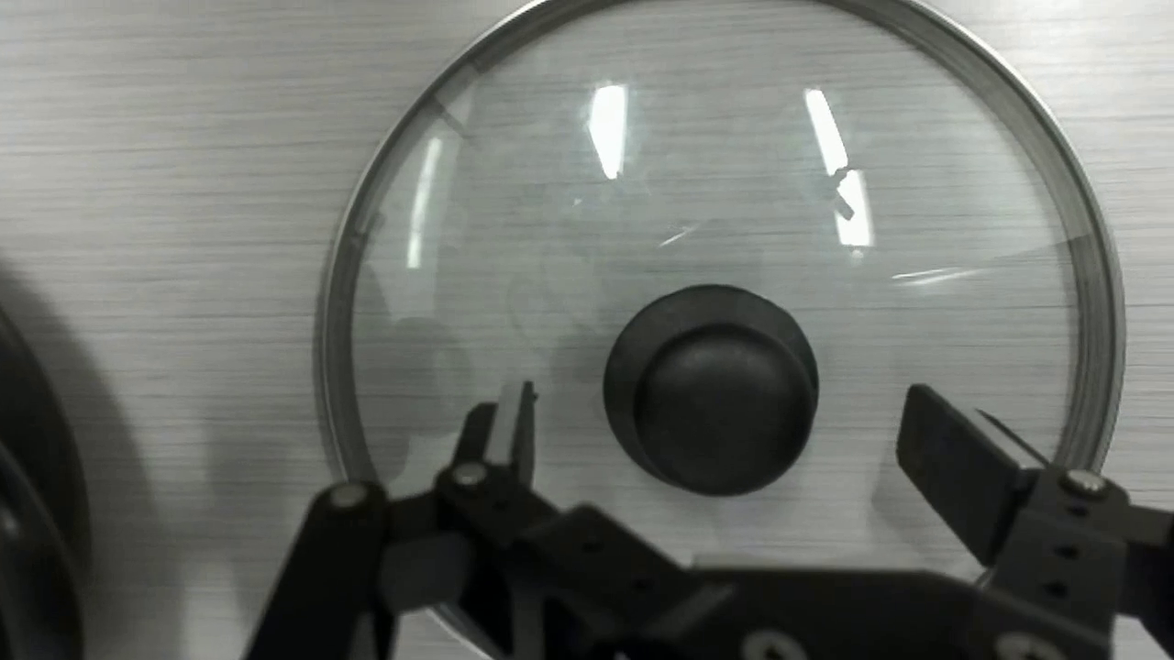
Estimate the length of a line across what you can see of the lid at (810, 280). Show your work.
Physical size: about 25.2 cm
Endpoints: (332, 257), (1120, 296)
Apparent size = sqrt((1120 - 332)^2 + (296 - 257)^2) = 789 px
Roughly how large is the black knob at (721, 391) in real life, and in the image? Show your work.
Physical size: about 5.6 cm
Endpoints: (610, 355), (810, 421)
Apparent size = sqrt((810 - 610)^2 + (421 - 355)^2) = 211 px
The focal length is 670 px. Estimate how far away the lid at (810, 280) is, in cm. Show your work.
Depth = focal length * physical size / apparent size = 670 * 25.2 / 789 = 21.4 cm
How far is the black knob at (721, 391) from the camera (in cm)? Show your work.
Depth = focal length * physical size / apparent size = 670 * 5.6 / 211 = 17.8 cm
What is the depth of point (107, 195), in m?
0.232
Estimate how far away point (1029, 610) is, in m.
0.079
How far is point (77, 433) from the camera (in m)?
0.247
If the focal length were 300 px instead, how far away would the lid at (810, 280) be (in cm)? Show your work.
Depth = focal length * physical size / apparent size = 300 * 25.2 / 789 = 9.6 cm
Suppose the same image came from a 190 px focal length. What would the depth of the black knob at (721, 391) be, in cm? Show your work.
Depth = focal length * physical size / apparent size = 190 * 5.6 / 211 = 5.0 cm
